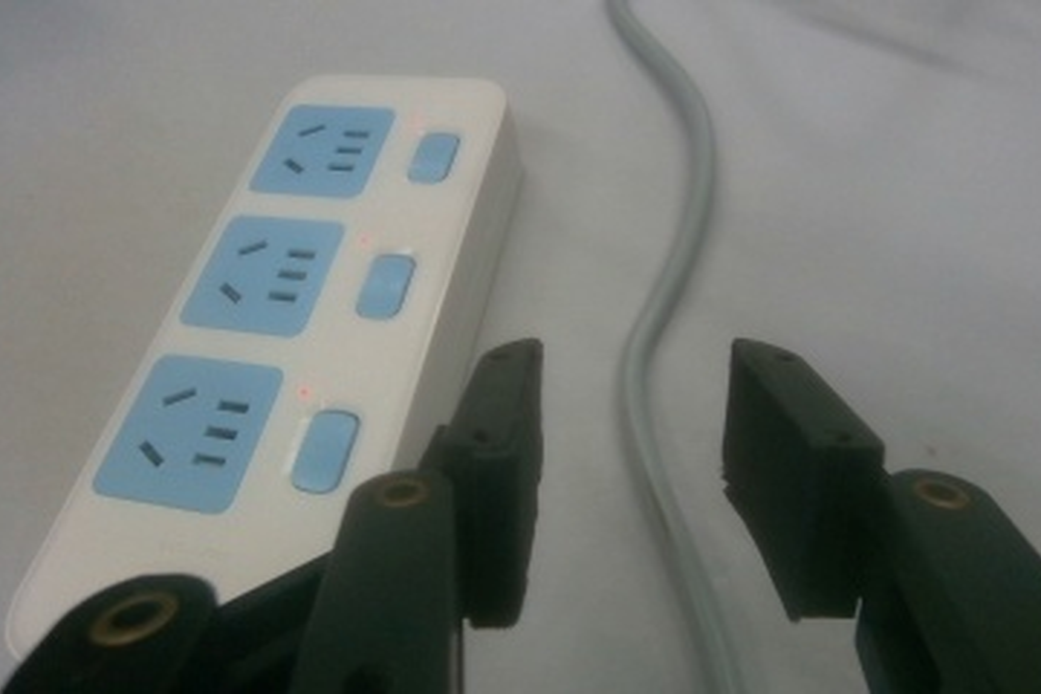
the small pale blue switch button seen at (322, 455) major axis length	1.8 cm
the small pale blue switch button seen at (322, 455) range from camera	13.4 cm
